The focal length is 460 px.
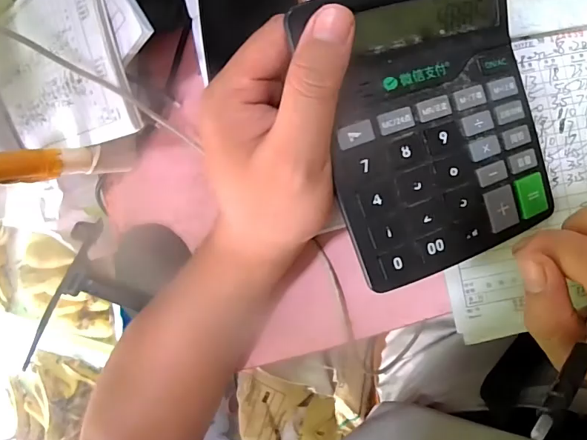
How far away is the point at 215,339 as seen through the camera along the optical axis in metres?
0.28

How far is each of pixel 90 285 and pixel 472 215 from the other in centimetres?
26.5

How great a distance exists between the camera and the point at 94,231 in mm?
319

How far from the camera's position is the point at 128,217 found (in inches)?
14.82

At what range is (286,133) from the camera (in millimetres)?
194

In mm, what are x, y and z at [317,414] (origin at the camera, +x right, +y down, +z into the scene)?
(35, 368, 818)

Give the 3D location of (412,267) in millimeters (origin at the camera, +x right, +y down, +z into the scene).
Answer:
(60, 24, 227)

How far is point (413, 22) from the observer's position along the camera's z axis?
0.21 m

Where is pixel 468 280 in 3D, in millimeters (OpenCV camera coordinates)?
(106, 37, 263)

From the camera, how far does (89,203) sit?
1.266 feet

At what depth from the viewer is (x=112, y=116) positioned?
0.929 feet

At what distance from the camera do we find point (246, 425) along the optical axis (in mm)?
831

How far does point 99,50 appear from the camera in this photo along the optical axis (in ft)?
0.86

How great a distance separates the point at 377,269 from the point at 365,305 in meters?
0.09
